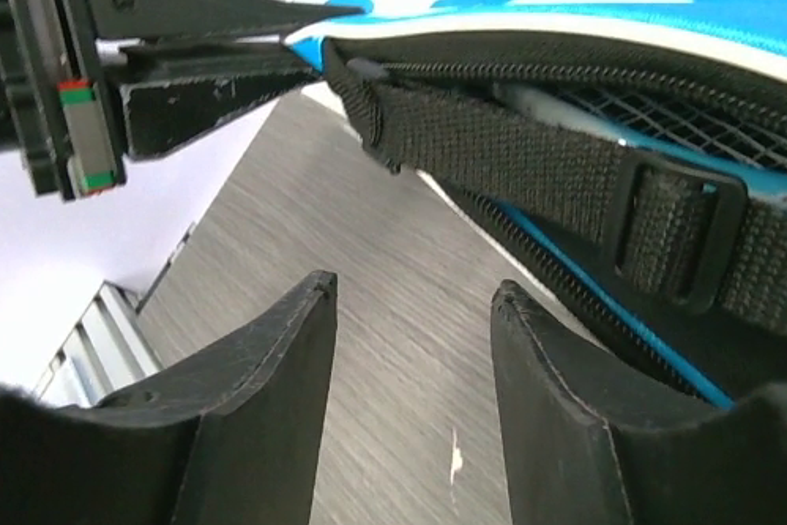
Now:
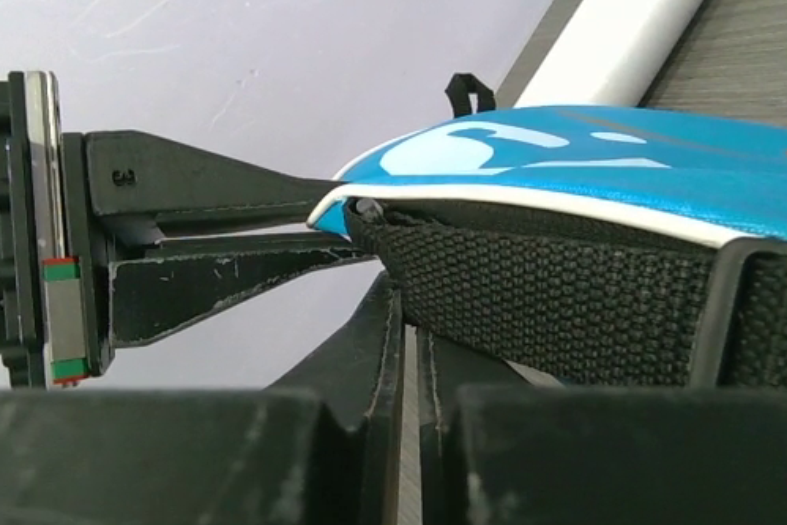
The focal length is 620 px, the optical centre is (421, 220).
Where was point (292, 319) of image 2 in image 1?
hidden
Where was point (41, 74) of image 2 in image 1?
moved
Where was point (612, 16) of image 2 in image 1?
out of view
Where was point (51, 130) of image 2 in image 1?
moved
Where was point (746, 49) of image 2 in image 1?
out of view
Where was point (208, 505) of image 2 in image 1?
on the gripper
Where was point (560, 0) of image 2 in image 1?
out of view
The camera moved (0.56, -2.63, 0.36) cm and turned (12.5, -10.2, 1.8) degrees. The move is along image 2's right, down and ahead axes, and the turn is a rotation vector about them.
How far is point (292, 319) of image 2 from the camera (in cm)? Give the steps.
Match in image 1: hidden, so can't triangulate
Depth by eye ≈ 57.8 cm
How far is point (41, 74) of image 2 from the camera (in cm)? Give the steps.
Match in image 1: it moved, so can't triangulate
Depth by eye ≈ 15.5 cm
